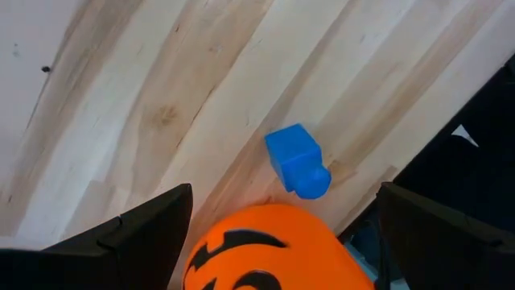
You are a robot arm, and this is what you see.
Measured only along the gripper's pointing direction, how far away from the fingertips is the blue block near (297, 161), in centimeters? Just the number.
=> 7.1
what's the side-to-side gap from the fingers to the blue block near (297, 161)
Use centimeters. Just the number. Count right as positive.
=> 1.6
